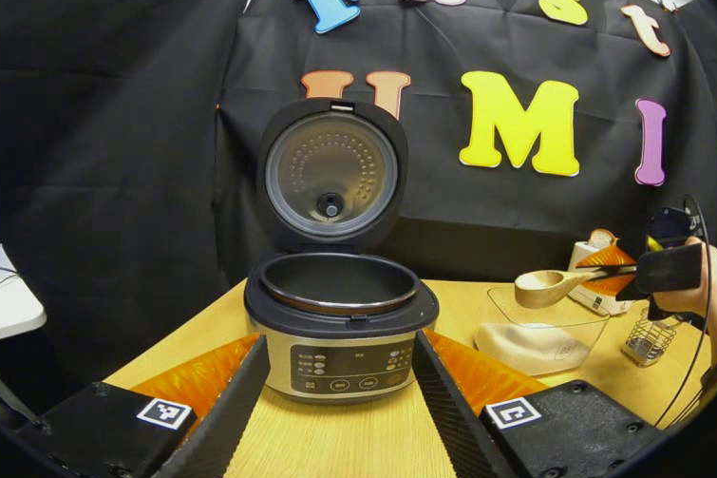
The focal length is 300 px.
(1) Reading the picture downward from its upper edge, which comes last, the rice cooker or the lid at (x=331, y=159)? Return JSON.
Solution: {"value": "the rice cooker"}
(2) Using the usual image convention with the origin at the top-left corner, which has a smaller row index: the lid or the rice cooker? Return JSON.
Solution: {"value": "the lid"}
